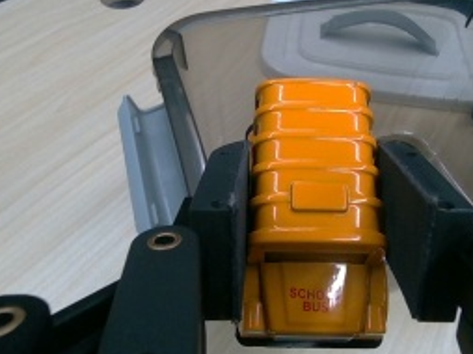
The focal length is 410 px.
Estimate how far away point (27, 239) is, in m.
0.264
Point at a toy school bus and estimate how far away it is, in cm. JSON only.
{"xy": [313, 299], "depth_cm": 8.7}
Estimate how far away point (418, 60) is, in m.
0.297
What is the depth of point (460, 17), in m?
0.281
